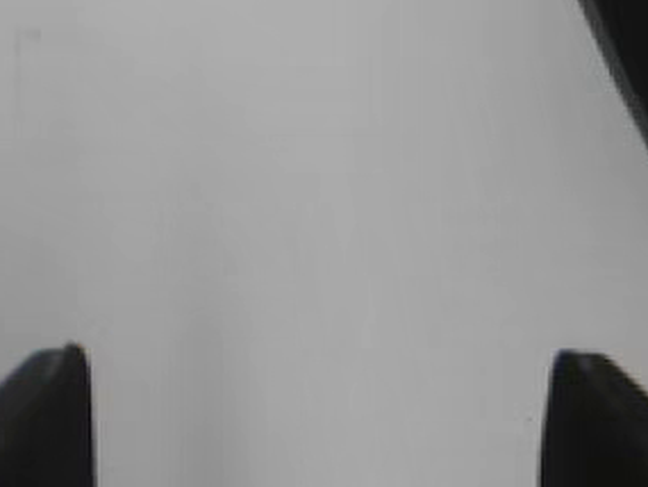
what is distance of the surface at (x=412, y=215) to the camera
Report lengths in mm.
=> 359 mm
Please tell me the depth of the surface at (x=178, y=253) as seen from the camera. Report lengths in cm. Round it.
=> 35 cm
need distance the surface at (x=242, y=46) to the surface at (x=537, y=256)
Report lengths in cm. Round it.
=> 12 cm
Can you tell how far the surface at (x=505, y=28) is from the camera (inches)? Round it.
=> 15 in
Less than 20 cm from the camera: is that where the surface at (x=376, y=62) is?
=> No
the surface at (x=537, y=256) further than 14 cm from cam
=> Yes
